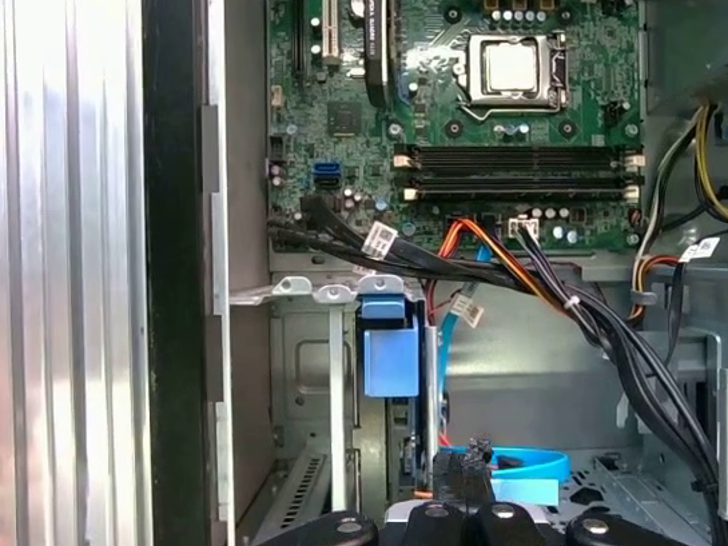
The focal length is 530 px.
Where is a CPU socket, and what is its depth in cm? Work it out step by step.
Position in the image: (512, 74)
Edges: (457, 77), (565, 73)
Size in pixels = √((565 − 457)² + (77 − 73)²) = 108 px
Actual size ≈ 7.1 cm
Depth = focal length × actual size ÷ size in pixels = 530 × 7.1 ÷ 108 = 34.8 cm
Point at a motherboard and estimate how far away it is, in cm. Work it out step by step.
Position in the image: (456, 78)
Edges: (270, 97), (639, 97)
Size in pixels = 639 − 270 = 369 px
Actual size ≈ 24.2 cm
Depth = focal length × actual size ÷ size in pixels = 530 × 24.2 ÷ 369 = 34.8 cm
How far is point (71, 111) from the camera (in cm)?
35.1
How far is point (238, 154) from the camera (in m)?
0.275
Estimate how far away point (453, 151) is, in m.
0.339
